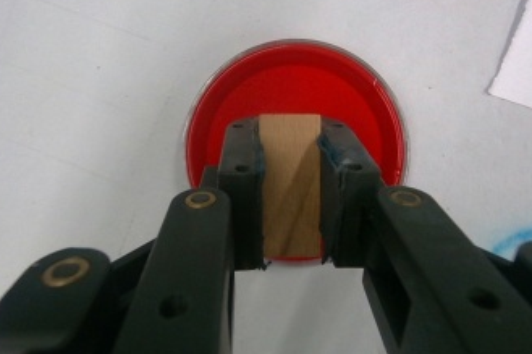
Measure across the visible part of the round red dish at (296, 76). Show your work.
Real size ≈ 7.0 cm
Edge pixels: (193, 114), (397, 111)
Size in the image = √((397 - 193)² + (114 - 111)²) = 204 px
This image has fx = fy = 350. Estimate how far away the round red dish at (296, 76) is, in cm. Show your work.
Distance = focal length · real size / size in the image = 350 · 7.0 / 204 = 12.0 cm
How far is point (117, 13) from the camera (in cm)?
14.4
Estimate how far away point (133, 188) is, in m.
0.144
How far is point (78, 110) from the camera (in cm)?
14.6
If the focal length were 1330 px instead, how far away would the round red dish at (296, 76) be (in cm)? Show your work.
Distance = focal length · real size / size in the image = 1330 · 7.0 / 204 = 45.6 cm
